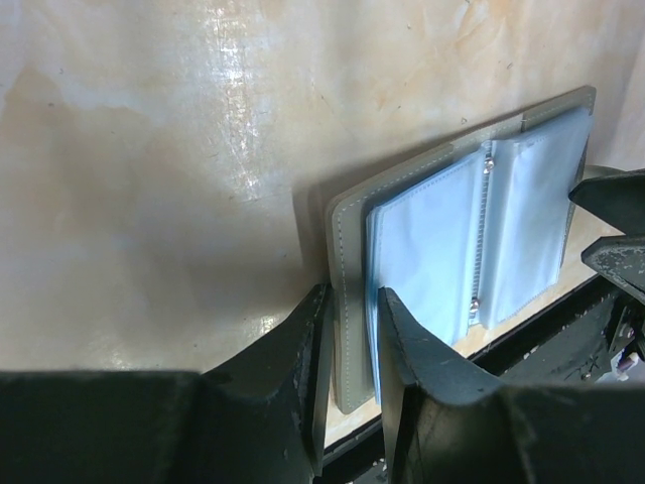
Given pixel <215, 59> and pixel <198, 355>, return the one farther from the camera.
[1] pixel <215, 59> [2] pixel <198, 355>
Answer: 2
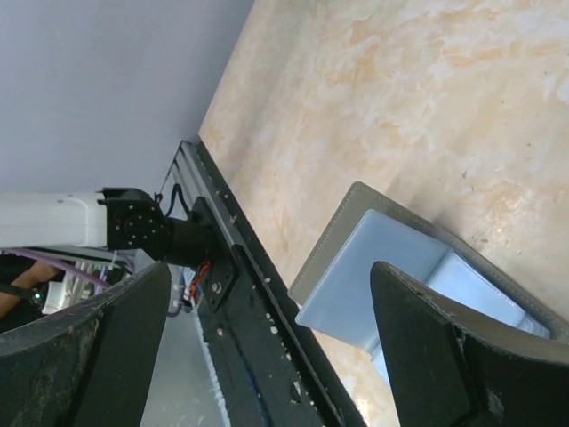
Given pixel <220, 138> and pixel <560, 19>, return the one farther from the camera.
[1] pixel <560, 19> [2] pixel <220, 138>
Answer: 2
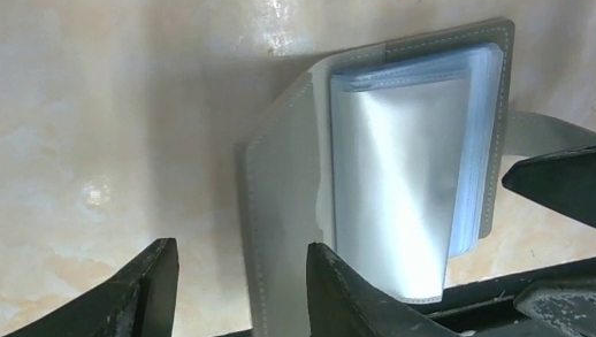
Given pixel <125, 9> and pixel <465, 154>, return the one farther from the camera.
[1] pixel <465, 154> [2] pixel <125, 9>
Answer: 1
